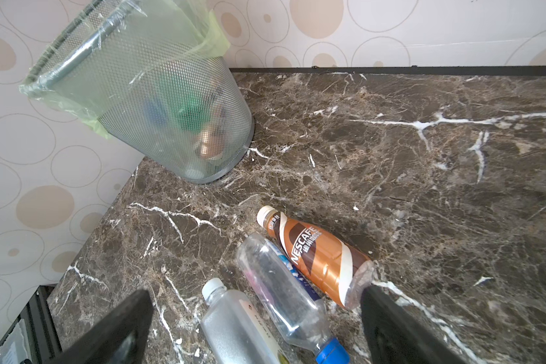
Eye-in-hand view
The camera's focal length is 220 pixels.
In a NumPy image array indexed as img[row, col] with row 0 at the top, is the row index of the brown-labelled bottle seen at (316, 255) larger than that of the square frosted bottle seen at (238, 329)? no
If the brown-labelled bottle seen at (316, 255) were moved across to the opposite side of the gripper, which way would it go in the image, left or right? left
